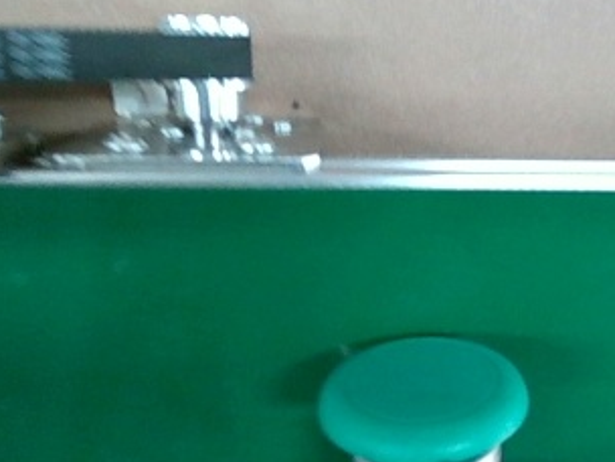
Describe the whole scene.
A rounded teal-green, button-like object stands in front of a broad dark-green surface edged by a shiny metal strip. At the upper left, a black band with pale markings passes across some shiny metal parts. The background at the top is a plain tan-brown surface.
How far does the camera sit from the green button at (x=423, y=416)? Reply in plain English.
It's roughly 143 mm from the lens.
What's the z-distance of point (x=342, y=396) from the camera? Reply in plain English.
I'd say 150 mm.
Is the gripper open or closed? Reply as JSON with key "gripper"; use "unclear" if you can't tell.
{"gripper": "unclear"}
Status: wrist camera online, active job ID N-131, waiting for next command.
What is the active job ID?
The active job ID is N-131.
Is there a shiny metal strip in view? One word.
Yes
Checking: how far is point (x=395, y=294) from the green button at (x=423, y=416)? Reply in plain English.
Roughly 25 mm in a straight line.
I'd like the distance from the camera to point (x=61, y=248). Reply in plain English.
It's about 155 mm away.
